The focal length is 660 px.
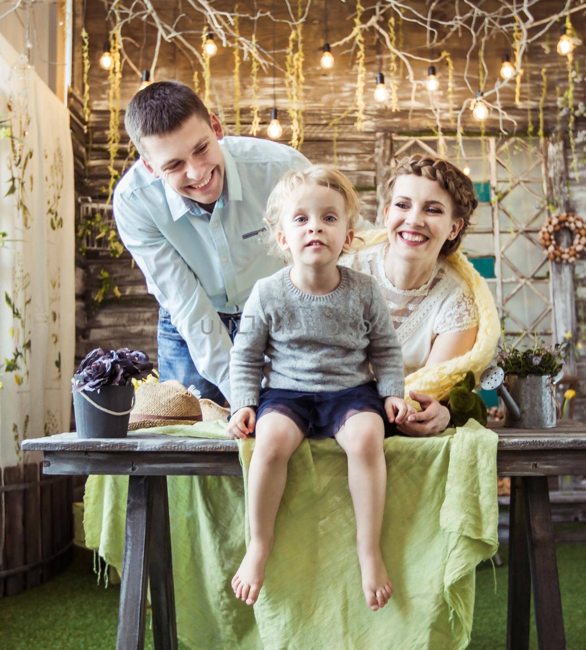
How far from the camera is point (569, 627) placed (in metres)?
2.23

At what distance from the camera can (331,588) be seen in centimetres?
142

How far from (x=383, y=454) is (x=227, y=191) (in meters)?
1.01

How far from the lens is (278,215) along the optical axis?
59.2 inches

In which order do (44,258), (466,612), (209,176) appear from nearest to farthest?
(466,612) → (209,176) → (44,258)

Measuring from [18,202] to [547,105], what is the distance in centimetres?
383

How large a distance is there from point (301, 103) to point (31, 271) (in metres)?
2.69

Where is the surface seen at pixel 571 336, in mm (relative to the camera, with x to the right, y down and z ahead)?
(1988, 82, 4734)

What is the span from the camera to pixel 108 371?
1.40 metres

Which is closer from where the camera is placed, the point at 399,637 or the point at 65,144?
the point at 399,637

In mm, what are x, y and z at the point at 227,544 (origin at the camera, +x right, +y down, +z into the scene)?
(-171, 575, 1742)

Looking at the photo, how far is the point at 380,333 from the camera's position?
149 centimetres

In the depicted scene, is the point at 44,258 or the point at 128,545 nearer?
the point at 128,545

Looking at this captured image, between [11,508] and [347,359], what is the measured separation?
1.97 m

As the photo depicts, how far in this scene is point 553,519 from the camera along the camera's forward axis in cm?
379

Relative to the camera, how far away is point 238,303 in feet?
7.13

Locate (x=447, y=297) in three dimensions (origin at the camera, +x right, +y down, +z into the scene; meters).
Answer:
(0.41, -0.07, 1.78)

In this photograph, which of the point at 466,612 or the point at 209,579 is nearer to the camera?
the point at 466,612

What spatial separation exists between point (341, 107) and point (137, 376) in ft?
12.7

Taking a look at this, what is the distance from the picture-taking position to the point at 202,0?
4215mm

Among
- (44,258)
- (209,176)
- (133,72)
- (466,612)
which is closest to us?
(466,612)

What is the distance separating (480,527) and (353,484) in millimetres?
263

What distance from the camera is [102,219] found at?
469 centimetres
